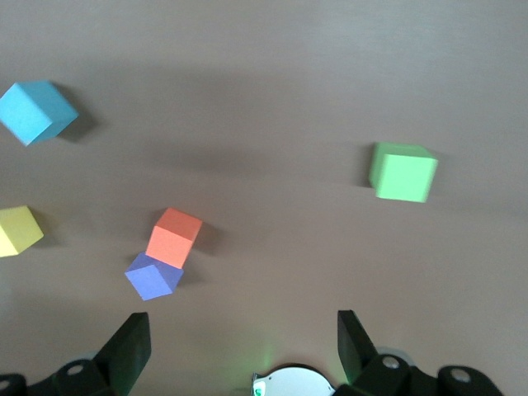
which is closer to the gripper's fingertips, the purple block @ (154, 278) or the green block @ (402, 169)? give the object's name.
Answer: the green block
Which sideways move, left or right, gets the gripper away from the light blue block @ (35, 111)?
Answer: right
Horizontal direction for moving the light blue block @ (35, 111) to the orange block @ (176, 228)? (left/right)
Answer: right
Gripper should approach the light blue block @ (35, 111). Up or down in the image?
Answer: up
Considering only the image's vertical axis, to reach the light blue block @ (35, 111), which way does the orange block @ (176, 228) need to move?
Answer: up
